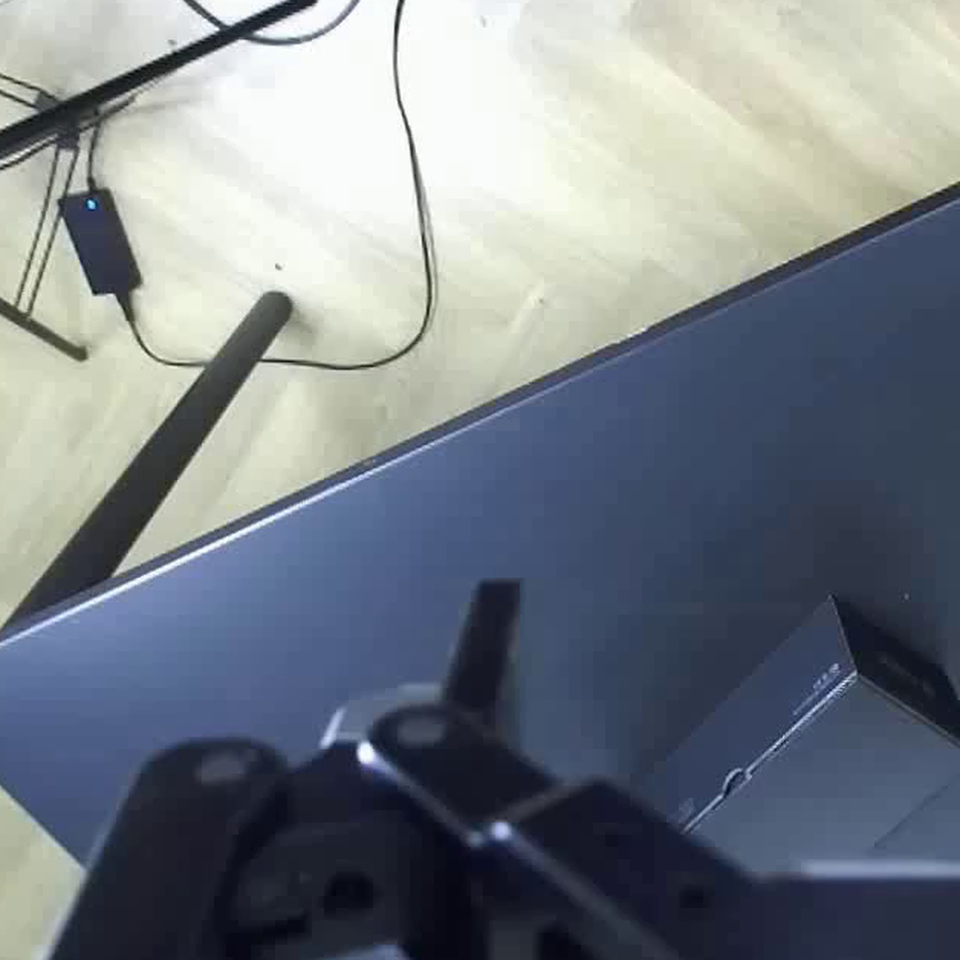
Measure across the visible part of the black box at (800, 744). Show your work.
Real size: about 12.0 cm
Edges: (742, 683), (886, 832)
Apparent size = sqrt((886 - 742)^2 + (832 - 683)^2) = 207 px
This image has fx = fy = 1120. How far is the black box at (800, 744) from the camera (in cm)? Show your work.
Distance from the camera = focal length * real size / apparent size = 1120 * 12.0 / 207 = 64.9 cm
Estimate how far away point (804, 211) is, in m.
1.299
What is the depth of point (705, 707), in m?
0.712
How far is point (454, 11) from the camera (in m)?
1.196
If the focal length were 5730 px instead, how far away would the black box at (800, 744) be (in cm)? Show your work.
Distance from the camera = focal length * real size / apparent size = 5730 * 12.0 / 207 = 332.2 cm
